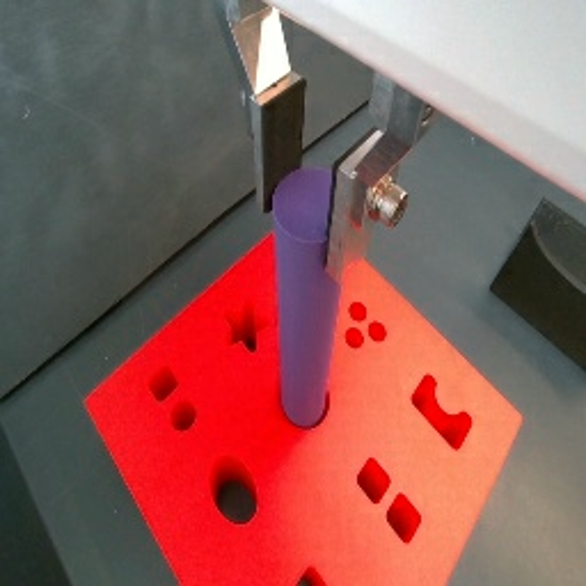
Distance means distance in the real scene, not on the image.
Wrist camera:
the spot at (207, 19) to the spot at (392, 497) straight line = 0.380 m
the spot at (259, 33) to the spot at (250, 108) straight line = 0.020 m
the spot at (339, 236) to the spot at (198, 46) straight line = 0.321 m
